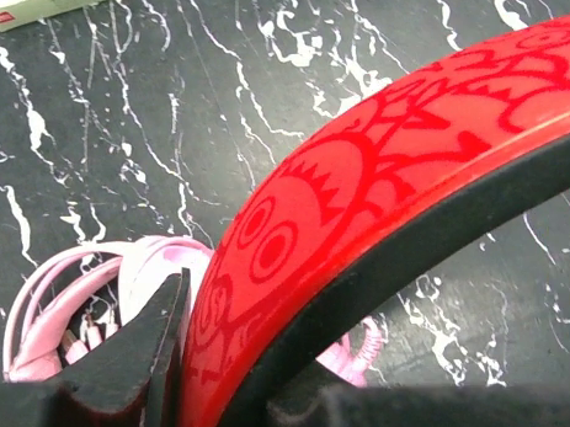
Operator: Does the camera see the spot at pixel 164,193 at a greater distance than the spot at pixel 379,115? True or false?
Robot: true
Operator: What's the 3D distance the spot at pixel 31,42 to the spot at pixel 470,302? (in cm)
Robot: 34.7cm
Operator: Please give distance of the spot at pixel 111,12 from the spot at pixel 379,115. (in cm)
Robot: 32.8cm
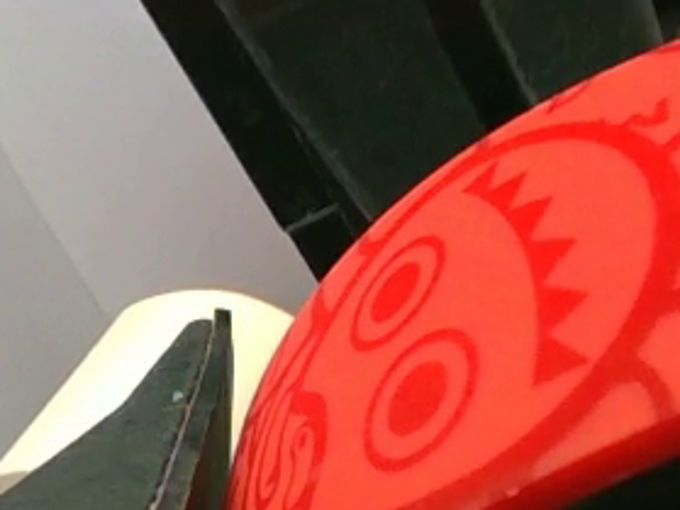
Operator: Does the camera see the spot at pixel 240,25 at a greater distance than the spot at pixel 184,489? True or false?
Robot: true
Operator: What's the 3D distance the spot at pixel 240,25 to the spot at pixel 184,489? (in cm)
Robot: 6.1cm
Operator: Please give distance of the spot at pixel 118,340 from the spot at pixel 527,477. (in cm)
Robot: 66.6cm
